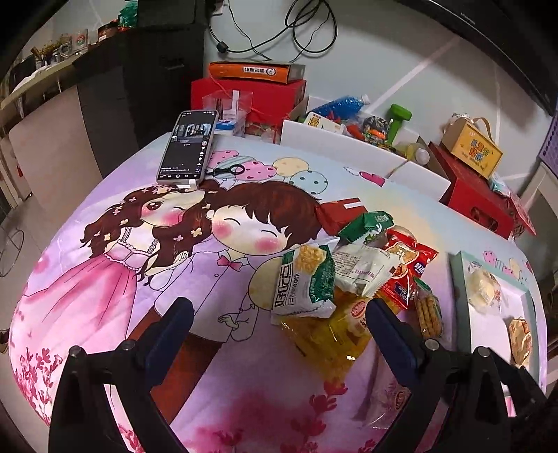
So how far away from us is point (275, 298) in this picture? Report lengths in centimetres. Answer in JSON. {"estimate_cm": 18.9}
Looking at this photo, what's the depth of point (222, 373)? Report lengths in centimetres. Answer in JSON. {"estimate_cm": 15.1}
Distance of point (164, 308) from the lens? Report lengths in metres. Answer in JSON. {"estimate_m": 0.178}
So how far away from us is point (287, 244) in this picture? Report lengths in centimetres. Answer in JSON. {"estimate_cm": 23.9}
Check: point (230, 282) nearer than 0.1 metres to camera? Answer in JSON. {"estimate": false}
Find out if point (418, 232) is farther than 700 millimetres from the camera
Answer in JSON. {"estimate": false}
